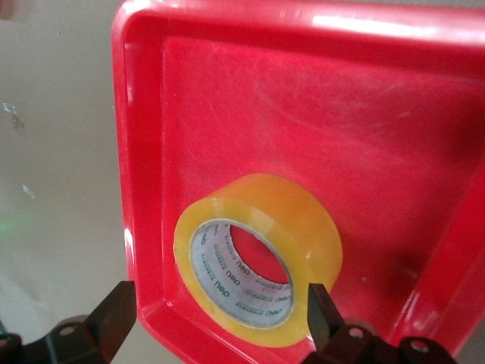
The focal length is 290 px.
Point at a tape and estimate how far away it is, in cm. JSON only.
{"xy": [303, 219], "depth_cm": 17.7}
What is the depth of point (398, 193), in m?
0.168
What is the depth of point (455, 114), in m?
0.142
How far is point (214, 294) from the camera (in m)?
0.221
